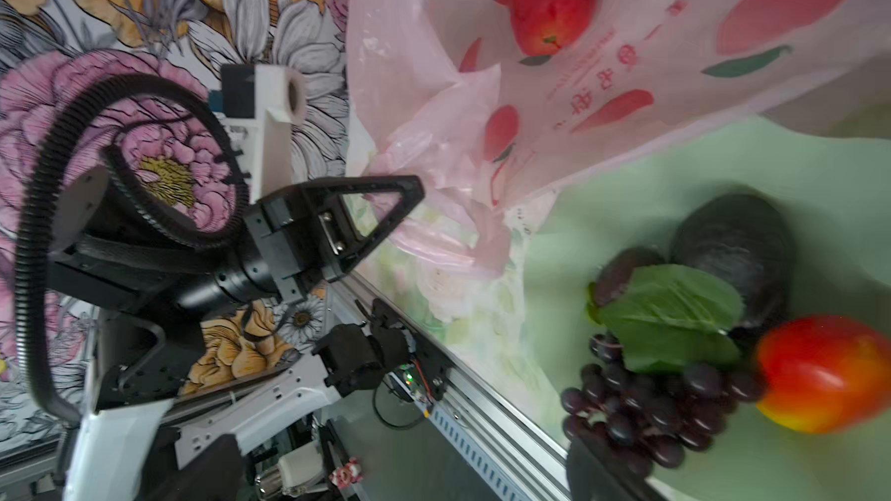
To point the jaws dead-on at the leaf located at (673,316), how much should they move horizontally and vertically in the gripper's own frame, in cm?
right by 18.0 cm and down by 4.2 cm

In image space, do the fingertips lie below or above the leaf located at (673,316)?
below

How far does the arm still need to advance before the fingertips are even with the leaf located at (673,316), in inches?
4.6 in

